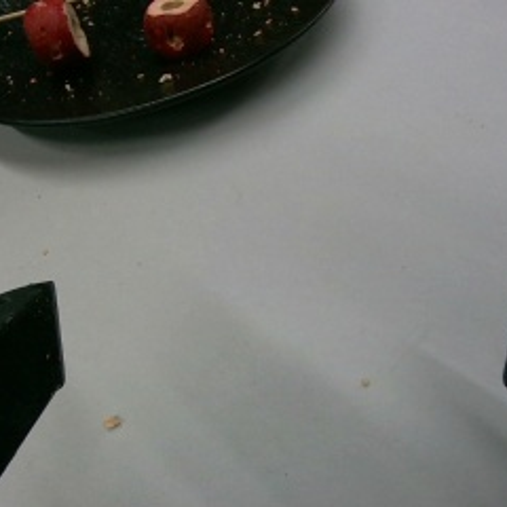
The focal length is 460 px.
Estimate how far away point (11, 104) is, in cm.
19.2
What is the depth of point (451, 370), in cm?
11.7
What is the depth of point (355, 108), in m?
0.18
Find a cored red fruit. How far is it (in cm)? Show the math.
Position in the image: (174, 28)
Edges: (144, 29), (212, 29)
Size in pixels = 212 - 144 = 68 px
Real size ≈ 3.0 cm
Distance from the camera = focal length · real size / size in pixels = 460 · 3.0 / 68 = 20.3 cm
